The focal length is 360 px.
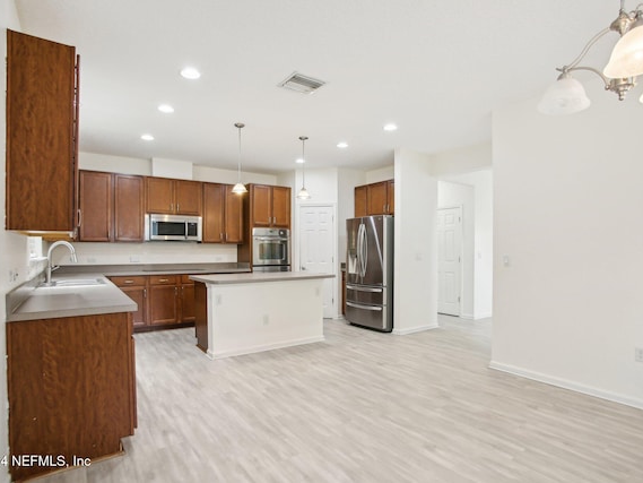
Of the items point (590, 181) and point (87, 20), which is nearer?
point (87, 20)

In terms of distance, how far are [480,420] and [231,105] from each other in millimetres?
3612

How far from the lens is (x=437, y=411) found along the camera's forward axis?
2774 millimetres

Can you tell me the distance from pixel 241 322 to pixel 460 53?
3511 mm

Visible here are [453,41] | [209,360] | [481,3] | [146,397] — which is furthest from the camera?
[209,360]

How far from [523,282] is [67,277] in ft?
18.1

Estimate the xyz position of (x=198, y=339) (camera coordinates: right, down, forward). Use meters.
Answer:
(-1.61, 1.29, 4.73)

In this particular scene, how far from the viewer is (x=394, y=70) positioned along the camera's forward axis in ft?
9.71

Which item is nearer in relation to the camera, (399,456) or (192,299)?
(399,456)

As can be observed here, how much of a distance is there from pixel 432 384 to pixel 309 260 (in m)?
3.67

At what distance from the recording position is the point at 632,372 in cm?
286

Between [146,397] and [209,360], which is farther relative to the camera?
[209,360]

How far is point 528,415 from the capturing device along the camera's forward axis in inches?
106

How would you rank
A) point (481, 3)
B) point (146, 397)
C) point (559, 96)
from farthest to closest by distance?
point (146, 397) > point (481, 3) > point (559, 96)

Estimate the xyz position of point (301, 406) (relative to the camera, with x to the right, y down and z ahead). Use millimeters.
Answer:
(-162, 1320, 2876)

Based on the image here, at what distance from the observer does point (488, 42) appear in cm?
253

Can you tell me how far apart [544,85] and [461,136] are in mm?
1578

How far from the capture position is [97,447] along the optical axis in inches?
85.7

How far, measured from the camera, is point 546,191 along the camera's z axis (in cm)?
341

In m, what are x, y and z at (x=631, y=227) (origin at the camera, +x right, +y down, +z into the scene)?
(2.54, -0.11, 2.90)

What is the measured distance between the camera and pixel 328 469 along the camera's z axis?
2.04 meters

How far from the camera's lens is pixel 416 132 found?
4.63 metres

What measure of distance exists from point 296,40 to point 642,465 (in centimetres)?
343
